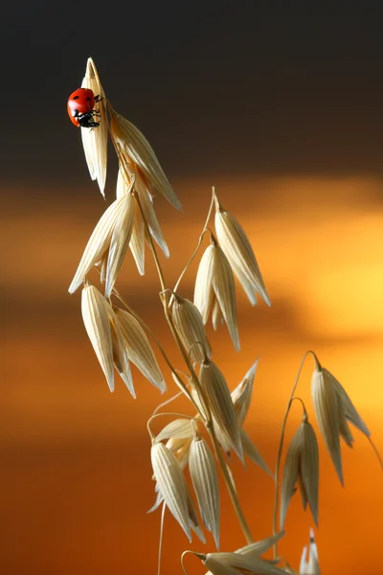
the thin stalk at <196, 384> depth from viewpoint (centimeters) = 21.4
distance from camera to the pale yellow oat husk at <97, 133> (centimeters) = 21.3
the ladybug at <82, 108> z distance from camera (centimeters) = 21.6
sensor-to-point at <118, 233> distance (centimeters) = 20.9
